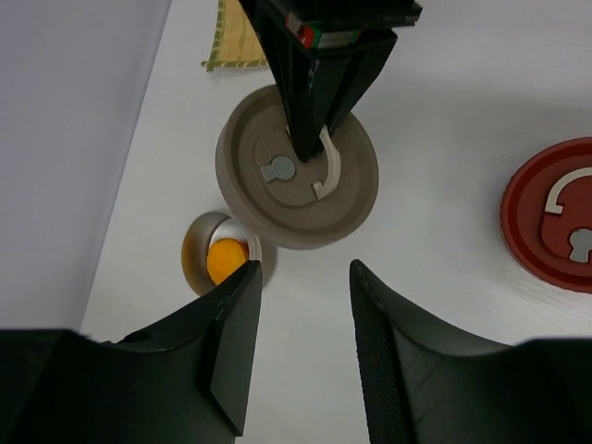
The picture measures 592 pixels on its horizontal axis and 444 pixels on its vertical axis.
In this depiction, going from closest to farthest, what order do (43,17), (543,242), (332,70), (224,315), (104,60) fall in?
(224,315)
(332,70)
(543,242)
(43,17)
(104,60)

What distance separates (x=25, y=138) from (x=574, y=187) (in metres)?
0.613

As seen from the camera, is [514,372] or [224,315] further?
[224,315]

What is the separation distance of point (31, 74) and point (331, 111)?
17.95 inches

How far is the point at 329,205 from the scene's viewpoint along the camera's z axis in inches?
9.60

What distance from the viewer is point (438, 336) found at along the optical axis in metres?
0.073

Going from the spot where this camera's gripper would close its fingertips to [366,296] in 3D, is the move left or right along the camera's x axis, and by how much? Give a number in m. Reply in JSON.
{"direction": "right", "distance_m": 0.018}

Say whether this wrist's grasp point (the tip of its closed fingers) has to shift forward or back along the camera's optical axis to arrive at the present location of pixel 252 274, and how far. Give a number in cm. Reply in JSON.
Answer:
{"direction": "back", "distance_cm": 2.3}

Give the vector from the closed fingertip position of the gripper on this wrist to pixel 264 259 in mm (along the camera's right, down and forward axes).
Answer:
(-45, 26, 291)

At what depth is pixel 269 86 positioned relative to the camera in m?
0.241

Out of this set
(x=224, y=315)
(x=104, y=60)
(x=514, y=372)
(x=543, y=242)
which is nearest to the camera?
(x=514, y=372)

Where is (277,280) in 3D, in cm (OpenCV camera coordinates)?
(-2.9, 7.2, 44.9)

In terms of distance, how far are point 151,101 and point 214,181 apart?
196 millimetres

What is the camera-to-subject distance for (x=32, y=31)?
445mm

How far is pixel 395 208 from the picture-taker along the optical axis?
386mm

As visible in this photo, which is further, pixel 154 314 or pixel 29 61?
pixel 154 314

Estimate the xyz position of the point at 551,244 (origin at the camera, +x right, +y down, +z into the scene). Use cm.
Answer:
(18.9, 1.7, 26.9)

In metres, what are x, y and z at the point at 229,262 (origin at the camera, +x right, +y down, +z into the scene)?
(-0.087, 0.049, 0.447)

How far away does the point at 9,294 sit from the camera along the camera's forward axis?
525 millimetres

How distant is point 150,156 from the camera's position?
0.570 meters

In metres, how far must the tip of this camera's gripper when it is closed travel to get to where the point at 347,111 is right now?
0.110

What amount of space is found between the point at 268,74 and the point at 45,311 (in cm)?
51.3

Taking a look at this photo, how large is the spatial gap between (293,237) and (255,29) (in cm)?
12.4

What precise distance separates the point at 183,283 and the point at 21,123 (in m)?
0.297

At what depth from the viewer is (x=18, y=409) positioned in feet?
0.102

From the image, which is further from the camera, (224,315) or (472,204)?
(472,204)

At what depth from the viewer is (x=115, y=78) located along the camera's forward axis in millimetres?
547
